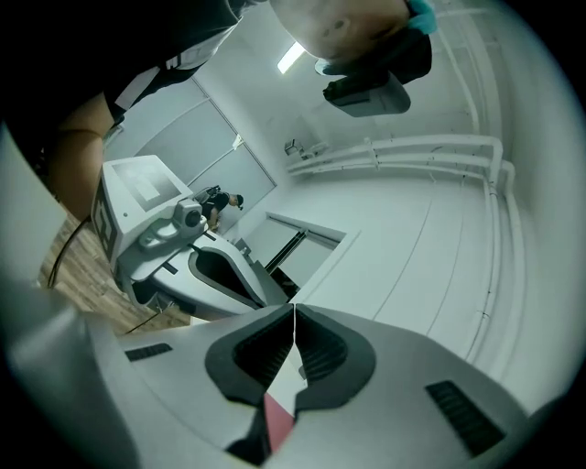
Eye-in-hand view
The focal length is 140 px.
(1) State how much farther from the camera the spot at pixel (230,222) is than the spot at pixel (374,150).
Solution: Along the optical axis, the spot at pixel (230,222) is offset behind the spot at pixel (374,150) by 1.33 m.
(2) Between the spot at pixel (364,153) and the spot at pixel (319,283), how far is it?
Solution: In the real scene, the spot at pixel (319,283) and the spot at pixel (364,153) are separated by 1.70 m, point to point.
(3) How far from the camera would you say the spot at pixel (364,153) is?
Solution: The camera is separated from the spot at pixel (364,153) by 1.53 m.
(4) Estimate how far from the lens the spot at pixel (353,216) is.
Solution: The spot at pixel (353,216) has a depth from the camera of 1.38 m.
(5) How far into the scene is the spot at pixel (319,283), counting from the camera?
Solution: The picture puts the spot at pixel (319,283) at a depth of 1.07 m.
(6) the spot at pixel (340,174) further from lens than the spot at pixel (287,161)
True or false?
Solution: False.
